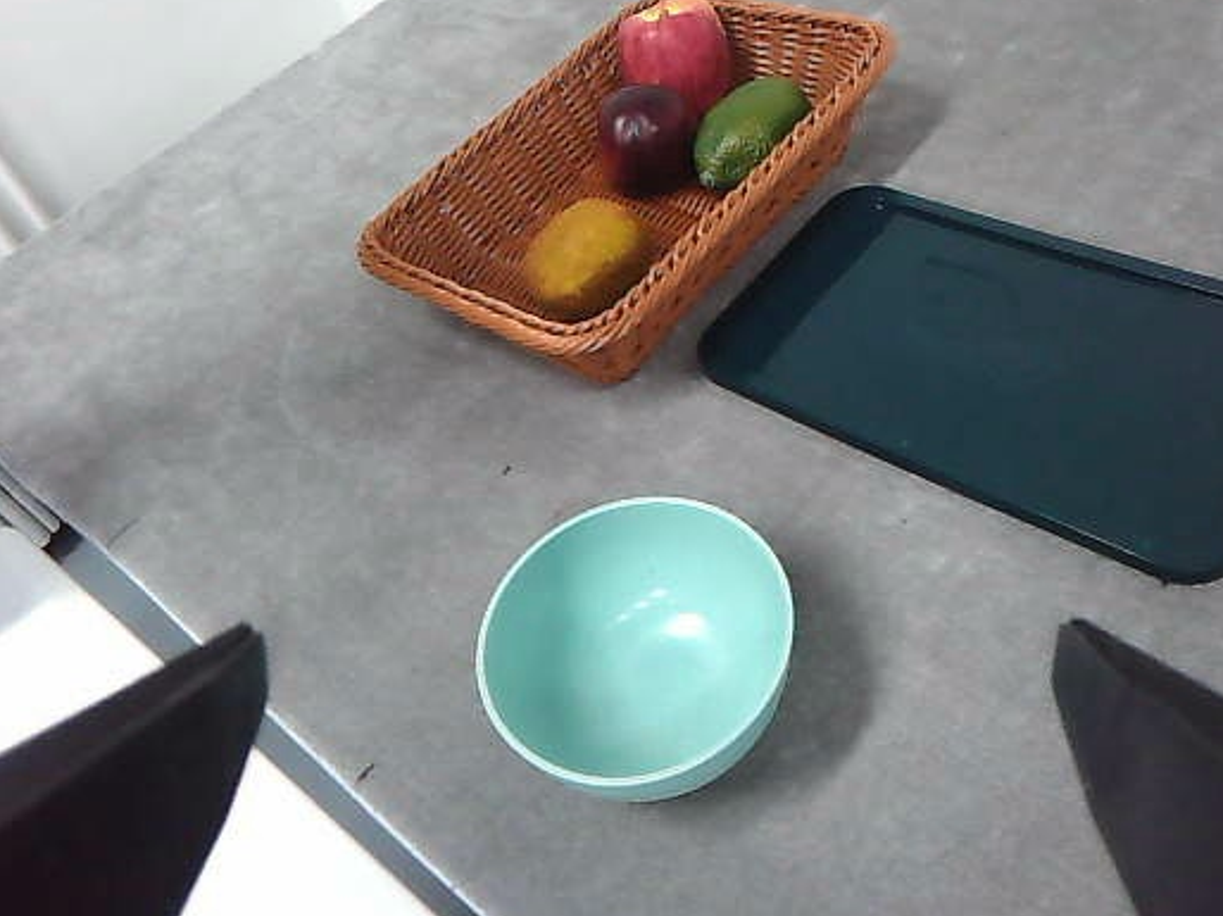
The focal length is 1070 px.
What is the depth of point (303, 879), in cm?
42.0
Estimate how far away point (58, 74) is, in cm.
139.4
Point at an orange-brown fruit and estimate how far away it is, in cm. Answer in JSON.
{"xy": [584, 251], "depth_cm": 55.1}
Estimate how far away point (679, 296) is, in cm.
55.3
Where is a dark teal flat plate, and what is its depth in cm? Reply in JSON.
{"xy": [1033, 367], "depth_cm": 50.2}
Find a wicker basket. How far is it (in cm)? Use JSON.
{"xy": [488, 236], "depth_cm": 64.2}
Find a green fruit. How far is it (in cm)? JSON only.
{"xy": [748, 127], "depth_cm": 58.9}
